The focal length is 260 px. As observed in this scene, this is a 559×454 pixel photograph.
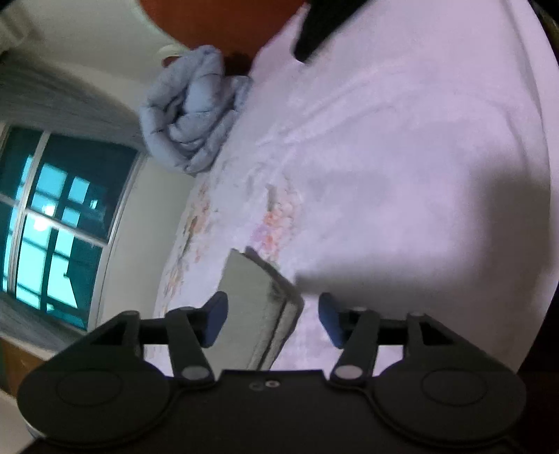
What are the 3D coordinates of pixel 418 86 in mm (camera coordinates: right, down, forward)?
(106, -113, 145)

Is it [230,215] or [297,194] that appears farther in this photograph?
[230,215]

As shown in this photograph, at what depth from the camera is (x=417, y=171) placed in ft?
0.433

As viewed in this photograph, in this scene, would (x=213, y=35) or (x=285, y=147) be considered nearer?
(x=285, y=147)

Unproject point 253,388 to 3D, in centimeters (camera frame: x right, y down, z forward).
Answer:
(-0.5, 3.5, 5.4)

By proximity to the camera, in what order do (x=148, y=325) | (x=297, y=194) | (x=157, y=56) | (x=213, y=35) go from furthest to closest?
(x=157, y=56)
(x=213, y=35)
(x=297, y=194)
(x=148, y=325)

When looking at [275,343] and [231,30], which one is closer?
[275,343]

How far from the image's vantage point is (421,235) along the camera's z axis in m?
0.119

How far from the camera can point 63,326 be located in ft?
5.070

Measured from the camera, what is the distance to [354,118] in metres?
0.208

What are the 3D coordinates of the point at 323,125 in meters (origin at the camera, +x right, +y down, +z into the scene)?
(0.052, -0.121, 0.254)

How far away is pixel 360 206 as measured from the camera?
0.168 meters

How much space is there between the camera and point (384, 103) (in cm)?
17.6

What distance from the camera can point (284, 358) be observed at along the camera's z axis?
177mm

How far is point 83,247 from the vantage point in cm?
163.2

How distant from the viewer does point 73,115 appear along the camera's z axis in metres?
1.297

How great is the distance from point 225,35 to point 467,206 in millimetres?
1013

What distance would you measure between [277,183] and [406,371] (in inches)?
10.90

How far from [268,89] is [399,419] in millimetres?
681

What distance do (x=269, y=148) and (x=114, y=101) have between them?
1.853 meters

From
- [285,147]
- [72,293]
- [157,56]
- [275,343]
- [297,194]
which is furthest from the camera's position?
[72,293]

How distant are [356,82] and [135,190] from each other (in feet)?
6.072

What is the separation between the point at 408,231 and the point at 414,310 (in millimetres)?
43
